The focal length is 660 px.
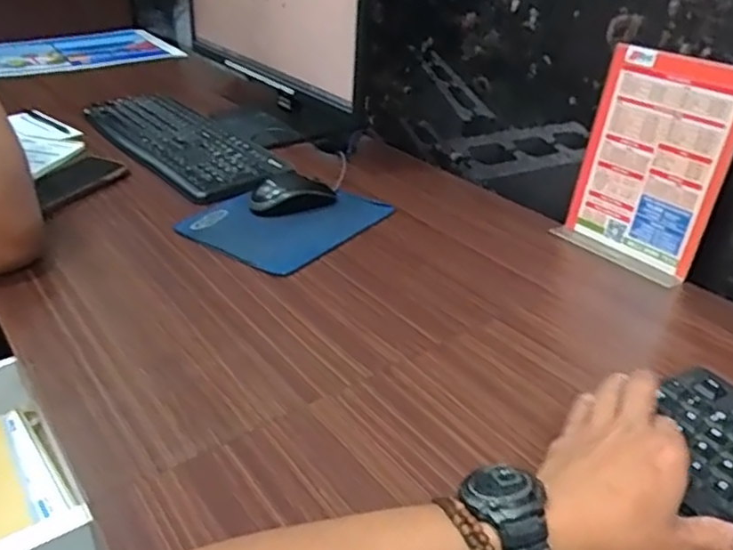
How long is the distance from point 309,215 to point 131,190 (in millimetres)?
246

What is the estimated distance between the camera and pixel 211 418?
1.633ft

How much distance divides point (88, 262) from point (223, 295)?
0.153 meters

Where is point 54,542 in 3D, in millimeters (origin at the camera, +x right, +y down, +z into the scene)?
(-222, 190, 463)

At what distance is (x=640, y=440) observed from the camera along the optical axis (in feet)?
1.298

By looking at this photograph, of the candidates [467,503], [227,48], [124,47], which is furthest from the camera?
[124,47]

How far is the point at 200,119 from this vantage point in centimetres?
102.5

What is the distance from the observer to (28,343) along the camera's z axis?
0.576m

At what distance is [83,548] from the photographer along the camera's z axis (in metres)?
0.472

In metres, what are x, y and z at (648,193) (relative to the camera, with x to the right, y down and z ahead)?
(0.299, -0.087, 0.721)

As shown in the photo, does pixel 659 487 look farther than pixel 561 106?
No

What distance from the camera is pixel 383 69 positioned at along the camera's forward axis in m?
1.012

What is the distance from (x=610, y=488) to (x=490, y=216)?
47.9cm

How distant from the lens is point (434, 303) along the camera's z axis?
0.675 m

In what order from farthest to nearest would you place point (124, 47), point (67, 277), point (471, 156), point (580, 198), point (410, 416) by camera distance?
point (124, 47) → point (471, 156) → point (580, 198) → point (67, 277) → point (410, 416)

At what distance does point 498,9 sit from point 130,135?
563mm

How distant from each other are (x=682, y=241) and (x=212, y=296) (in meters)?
0.482

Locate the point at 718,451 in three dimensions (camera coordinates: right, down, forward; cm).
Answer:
(24.0, 12.1, 46.5)

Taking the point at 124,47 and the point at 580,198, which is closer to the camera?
the point at 580,198

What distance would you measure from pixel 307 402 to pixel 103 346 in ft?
0.659

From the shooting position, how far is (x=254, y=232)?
77.1 cm

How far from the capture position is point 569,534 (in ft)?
1.143

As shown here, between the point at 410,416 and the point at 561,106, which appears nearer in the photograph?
the point at 410,416
